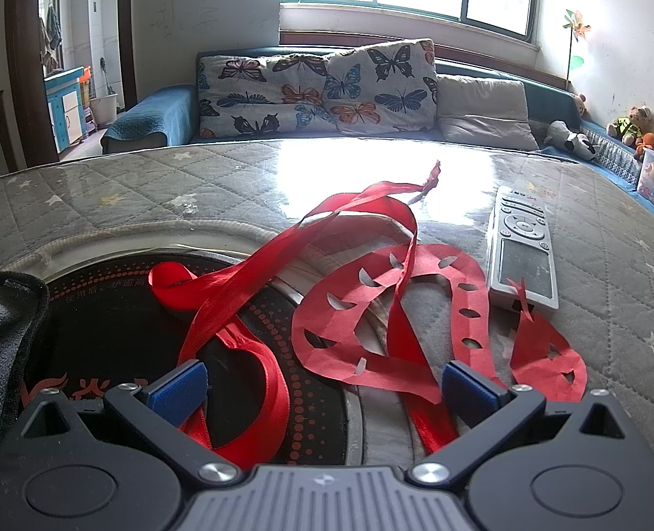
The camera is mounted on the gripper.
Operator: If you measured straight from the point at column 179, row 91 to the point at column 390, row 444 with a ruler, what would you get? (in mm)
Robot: Around 1346 millimeters.
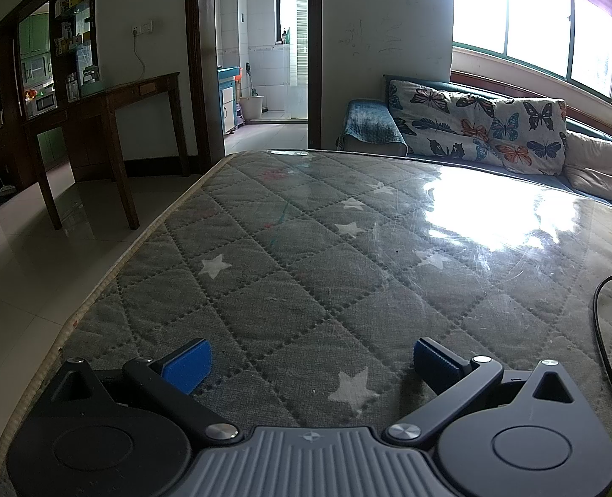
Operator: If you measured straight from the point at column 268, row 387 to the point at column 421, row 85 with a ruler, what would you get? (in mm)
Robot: Around 1274 millimeters.
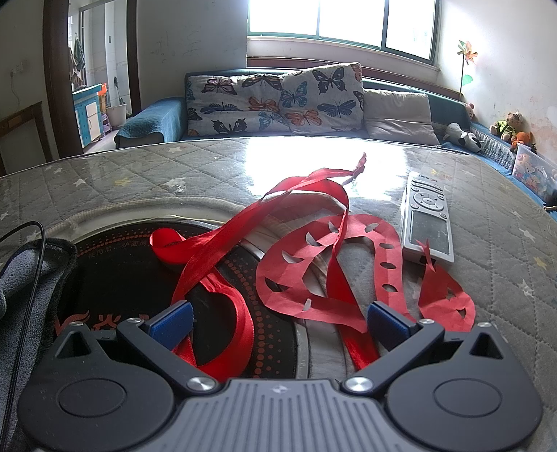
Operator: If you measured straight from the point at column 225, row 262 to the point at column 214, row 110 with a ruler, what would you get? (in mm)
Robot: Around 1028 millimeters.
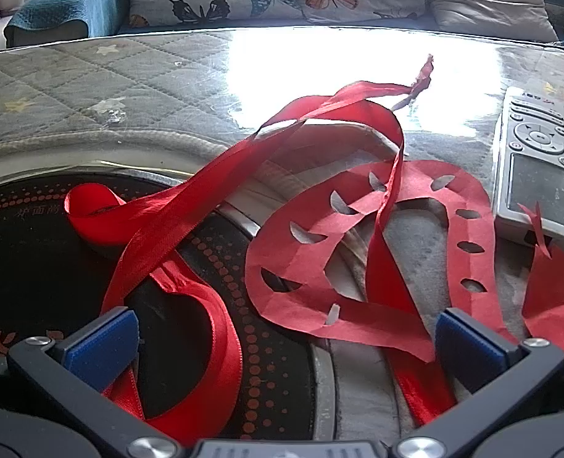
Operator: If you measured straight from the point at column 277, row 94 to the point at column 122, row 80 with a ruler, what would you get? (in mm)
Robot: Around 147 millimeters.
